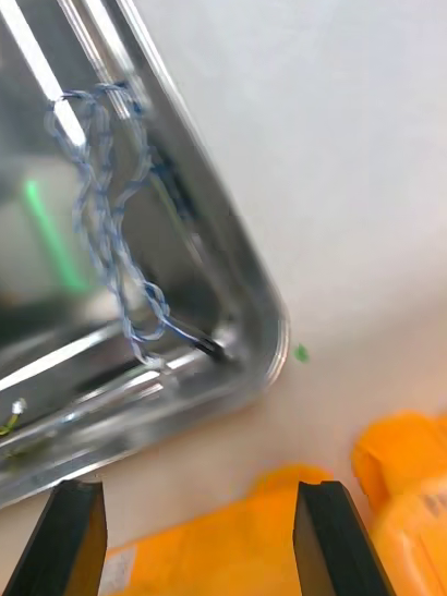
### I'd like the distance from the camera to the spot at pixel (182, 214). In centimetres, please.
That's 21.3 cm.

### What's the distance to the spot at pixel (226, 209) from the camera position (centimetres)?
Looks like 19.1 cm.

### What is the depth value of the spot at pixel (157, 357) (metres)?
Somewhere near 0.229 m.

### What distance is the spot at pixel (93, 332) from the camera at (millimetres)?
Looks like 229 mm.

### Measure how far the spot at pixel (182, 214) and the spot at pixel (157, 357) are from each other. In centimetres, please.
Roughly 7.7 cm in a straight line.

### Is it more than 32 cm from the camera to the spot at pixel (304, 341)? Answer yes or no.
no

